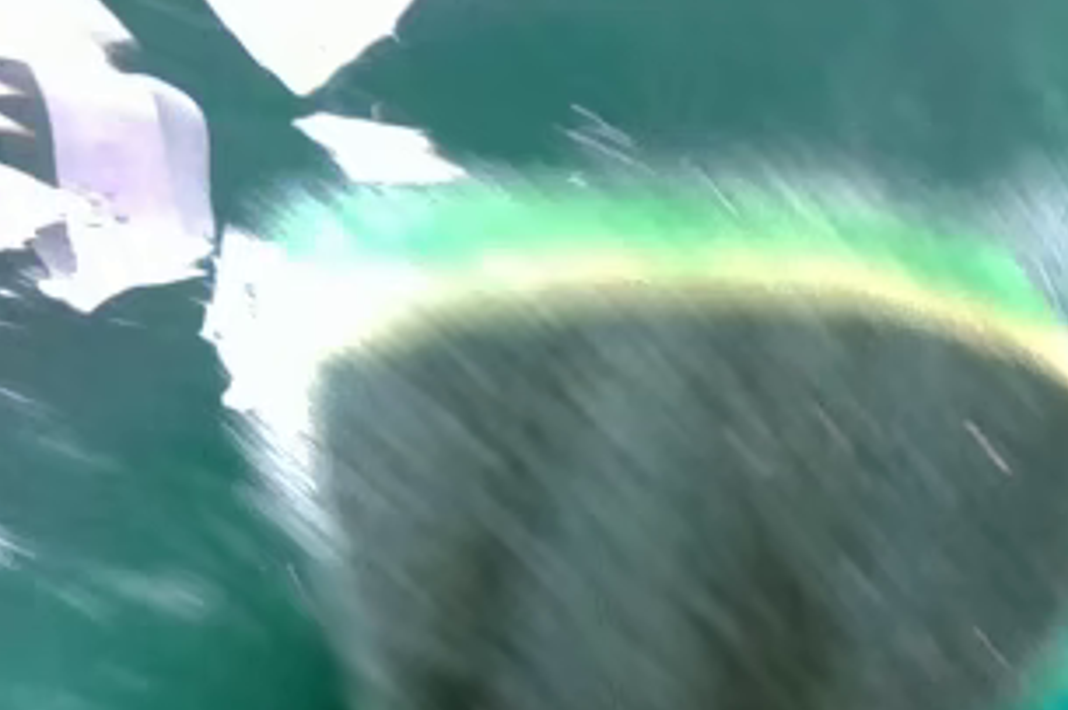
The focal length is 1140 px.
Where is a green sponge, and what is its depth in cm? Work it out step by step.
Position in the image: (702, 470)
Opposite edges: (341, 640), (1045, 640)
Span in pixels = 1045 - 341 = 704 px
Actual span: about 6.2 cm
Depth = focal length * actual span / span in pixels = 1140 * 6.2 / 704 = 10.0 cm
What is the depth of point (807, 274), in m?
0.090
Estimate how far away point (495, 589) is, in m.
0.094
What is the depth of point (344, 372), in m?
0.087
